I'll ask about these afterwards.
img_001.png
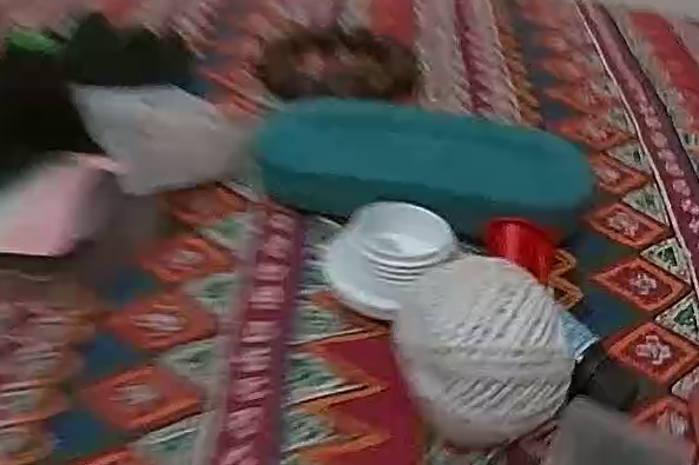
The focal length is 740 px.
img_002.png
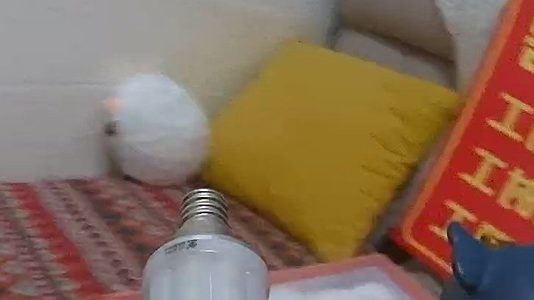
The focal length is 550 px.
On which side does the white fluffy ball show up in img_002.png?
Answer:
left
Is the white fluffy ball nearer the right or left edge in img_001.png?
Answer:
right
